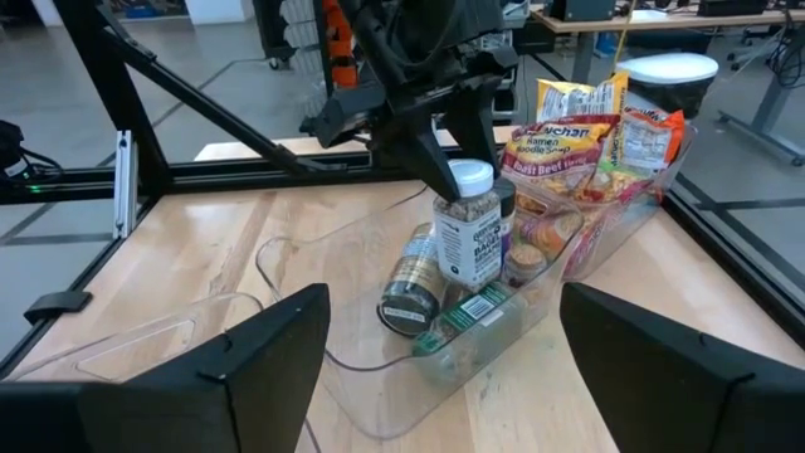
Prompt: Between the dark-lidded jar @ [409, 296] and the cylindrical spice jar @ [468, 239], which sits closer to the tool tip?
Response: cylindrical spice jar

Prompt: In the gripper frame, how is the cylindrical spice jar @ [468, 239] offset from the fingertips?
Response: 3.8 cm to the right, 6.4 cm down and 19.9 cm forward

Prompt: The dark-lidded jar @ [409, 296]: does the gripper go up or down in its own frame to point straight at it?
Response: Down

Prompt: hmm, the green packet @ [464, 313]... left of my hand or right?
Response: right

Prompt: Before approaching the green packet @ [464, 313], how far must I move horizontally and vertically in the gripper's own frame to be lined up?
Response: 4.0 cm to the right and 13.4 cm down

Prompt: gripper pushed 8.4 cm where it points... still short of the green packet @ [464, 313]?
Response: Yes

